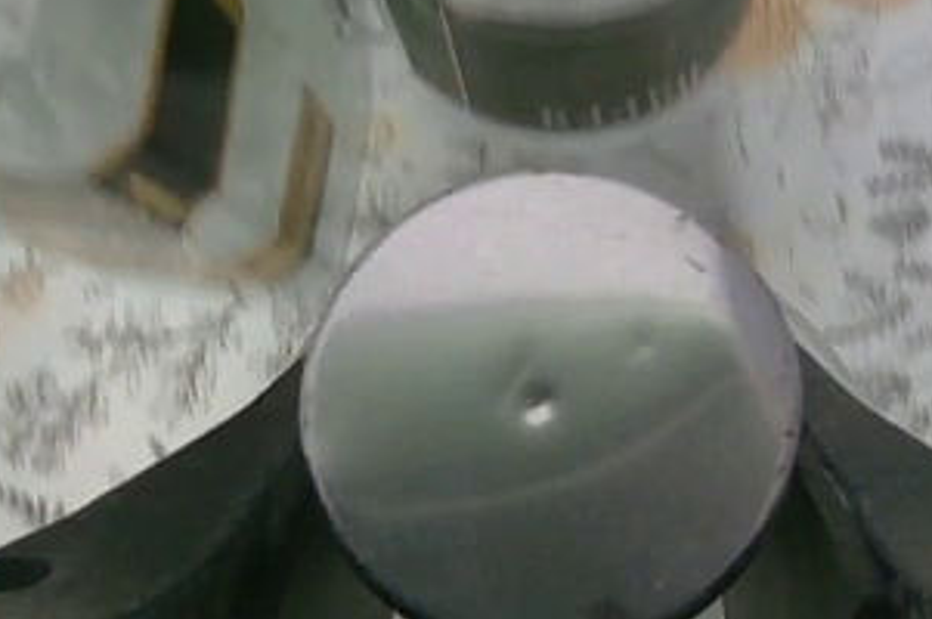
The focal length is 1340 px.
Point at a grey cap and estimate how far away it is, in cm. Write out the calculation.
Position in the image: (546, 425)
Endpoints: (342, 294), (753, 541)
Apparent size = sqrt((753 - 342)**2 + (541 - 294)**2) = 480 px
Real size ~ 3.7 cm
Distance = focal length * real size / apparent size = 1340 * 3.7 / 480 = 10.3 cm
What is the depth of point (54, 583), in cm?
7.3
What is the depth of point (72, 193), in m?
0.191
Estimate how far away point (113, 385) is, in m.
0.328
